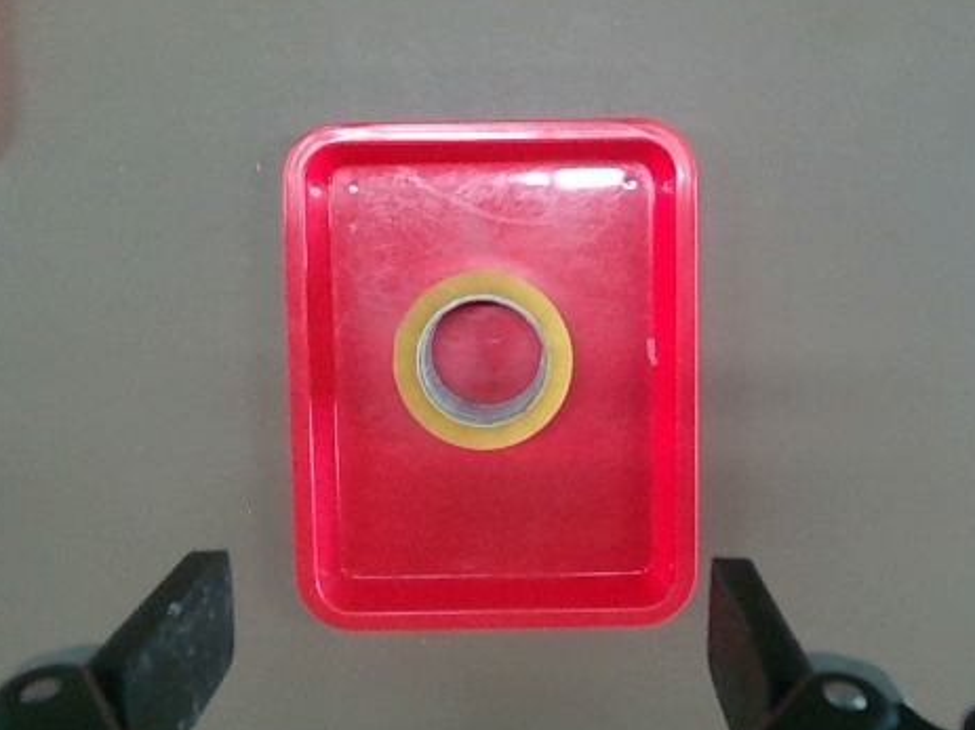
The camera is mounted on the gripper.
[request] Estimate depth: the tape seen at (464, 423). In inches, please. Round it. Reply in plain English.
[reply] From the lens, the tape seen at (464, 423) is about 20 in away.
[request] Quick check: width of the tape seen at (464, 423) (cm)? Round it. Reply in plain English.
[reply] In reality, the tape seen at (464, 423) is 11 cm wide.
